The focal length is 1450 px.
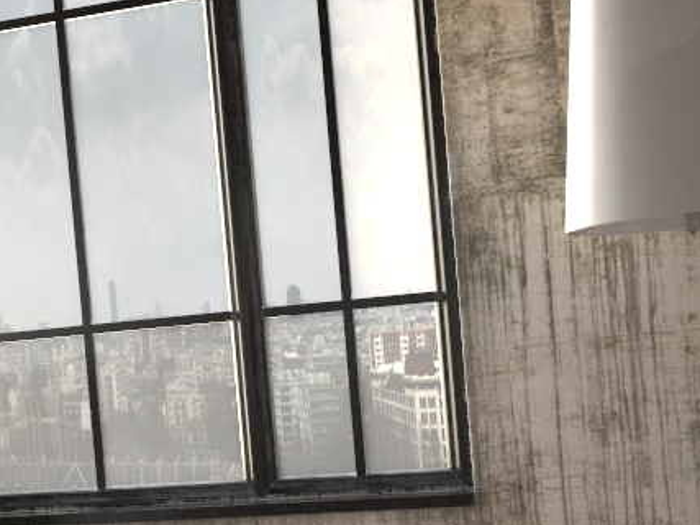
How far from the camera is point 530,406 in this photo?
14.2ft

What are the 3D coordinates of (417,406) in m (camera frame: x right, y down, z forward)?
(0.21, 0.44, 4.51)

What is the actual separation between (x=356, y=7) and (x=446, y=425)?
1.32 metres

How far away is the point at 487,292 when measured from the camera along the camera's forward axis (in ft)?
14.3

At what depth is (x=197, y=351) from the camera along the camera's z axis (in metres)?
4.69

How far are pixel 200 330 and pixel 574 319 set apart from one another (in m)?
1.19

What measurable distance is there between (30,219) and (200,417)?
0.89 m

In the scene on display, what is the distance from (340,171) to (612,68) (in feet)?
4.21

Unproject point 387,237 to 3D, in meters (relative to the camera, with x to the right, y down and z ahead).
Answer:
(0.11, -0.08, 4.55)

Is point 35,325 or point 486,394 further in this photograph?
point 35,325

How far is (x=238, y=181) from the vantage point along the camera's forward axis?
4639 mm

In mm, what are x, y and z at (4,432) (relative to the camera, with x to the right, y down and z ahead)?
(-1177, 574, 4846)

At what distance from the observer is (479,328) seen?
14.3ft

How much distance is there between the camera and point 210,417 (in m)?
4.67

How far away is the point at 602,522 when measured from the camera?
4263 millimetres

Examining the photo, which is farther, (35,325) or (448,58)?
(35,325)

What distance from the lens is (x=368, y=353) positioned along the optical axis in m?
4.55

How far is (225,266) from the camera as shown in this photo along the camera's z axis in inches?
184

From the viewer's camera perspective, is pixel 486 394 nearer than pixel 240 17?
Yes

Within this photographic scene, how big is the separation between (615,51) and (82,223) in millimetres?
2016

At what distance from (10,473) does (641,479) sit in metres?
2.08
